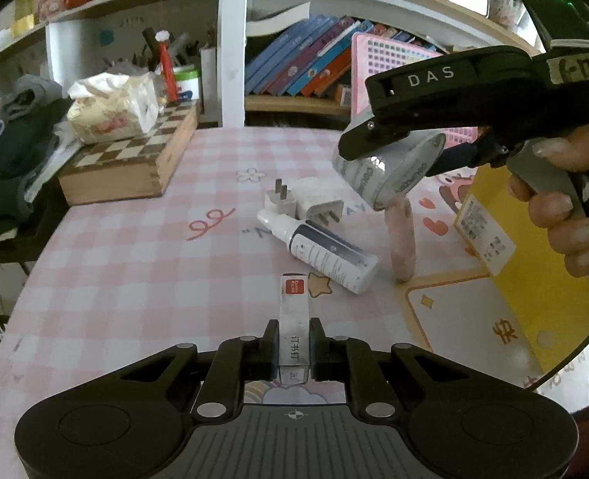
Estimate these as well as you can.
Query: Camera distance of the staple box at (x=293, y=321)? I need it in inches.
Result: About 4.8 in from the camera.
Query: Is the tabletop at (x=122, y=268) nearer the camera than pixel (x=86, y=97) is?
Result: yes
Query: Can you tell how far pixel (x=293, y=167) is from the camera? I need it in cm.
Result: Estimated at 38.8 cm.
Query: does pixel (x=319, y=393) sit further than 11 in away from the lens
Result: no
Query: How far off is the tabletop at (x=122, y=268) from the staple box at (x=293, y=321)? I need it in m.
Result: That's roughly 0.191 m.
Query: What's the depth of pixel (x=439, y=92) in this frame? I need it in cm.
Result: Looks like 9.5 cm.
